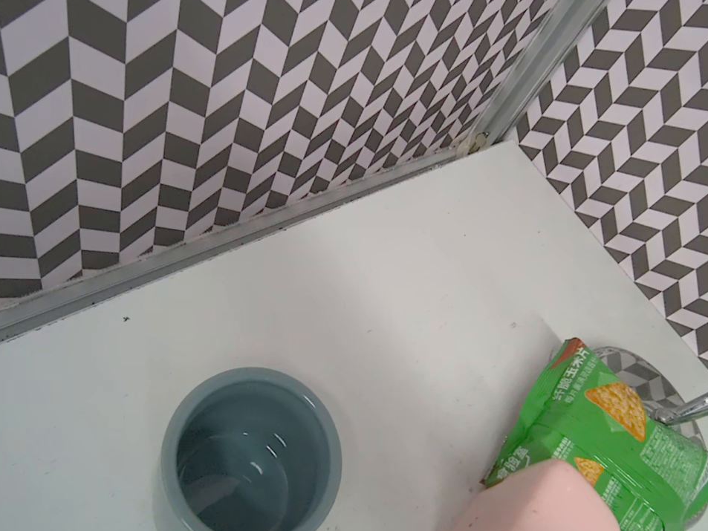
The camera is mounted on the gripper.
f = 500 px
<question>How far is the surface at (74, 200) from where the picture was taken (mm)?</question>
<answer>285</answer>
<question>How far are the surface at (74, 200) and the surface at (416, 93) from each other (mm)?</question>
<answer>287</answer>
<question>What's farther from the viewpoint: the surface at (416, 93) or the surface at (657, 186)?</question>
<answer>surface at (657, 186)</answer>
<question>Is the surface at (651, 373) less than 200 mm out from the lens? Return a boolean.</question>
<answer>False</answer>
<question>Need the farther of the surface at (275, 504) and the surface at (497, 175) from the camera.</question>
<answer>surface at (497, 175)</answer>
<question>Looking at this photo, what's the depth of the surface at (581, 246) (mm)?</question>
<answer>547</answer>
